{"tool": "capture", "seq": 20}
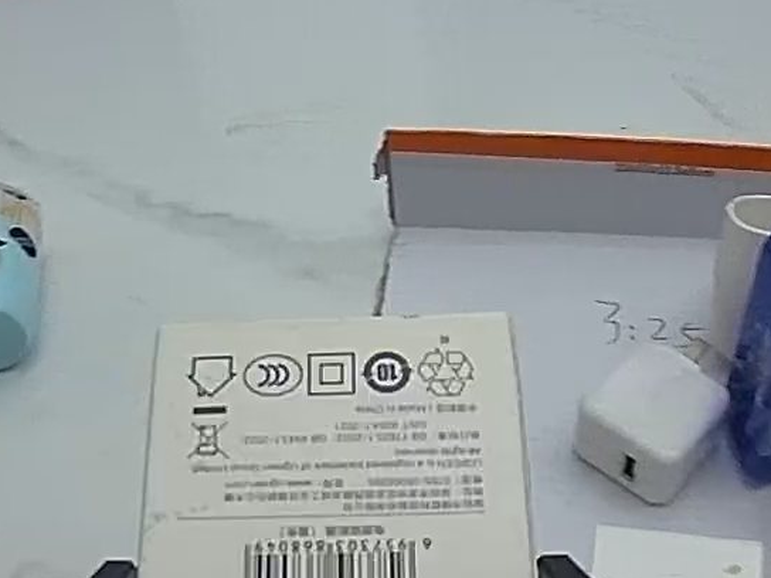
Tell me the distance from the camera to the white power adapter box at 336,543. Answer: 14 cm
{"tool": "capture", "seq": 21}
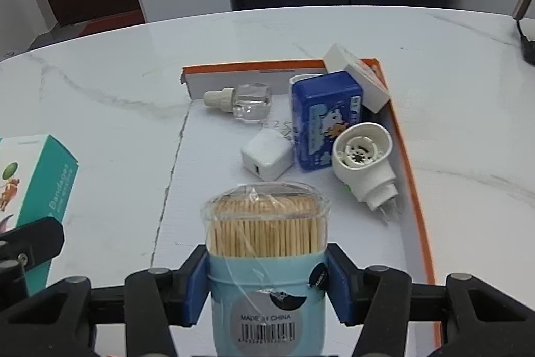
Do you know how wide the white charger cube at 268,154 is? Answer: 5 cm
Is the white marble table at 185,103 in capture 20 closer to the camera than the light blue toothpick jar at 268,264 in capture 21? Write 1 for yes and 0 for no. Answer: 0
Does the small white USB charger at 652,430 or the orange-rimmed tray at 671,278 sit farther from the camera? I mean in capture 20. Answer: the orange-rimmed tray
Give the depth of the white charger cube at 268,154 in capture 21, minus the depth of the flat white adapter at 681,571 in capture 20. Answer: 8 cm
